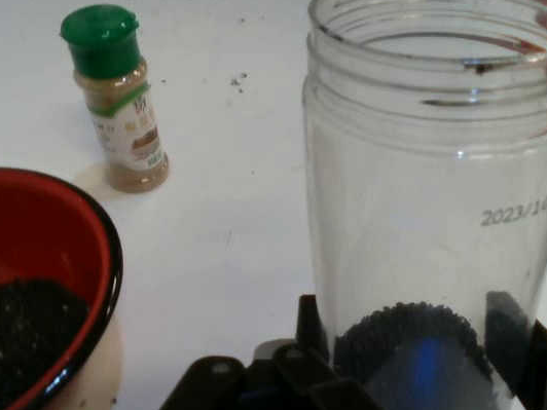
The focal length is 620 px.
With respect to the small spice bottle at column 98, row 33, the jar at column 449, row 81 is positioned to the right in the frame.
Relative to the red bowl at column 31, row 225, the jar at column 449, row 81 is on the right in the image.
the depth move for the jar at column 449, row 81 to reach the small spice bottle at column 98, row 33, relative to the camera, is farther
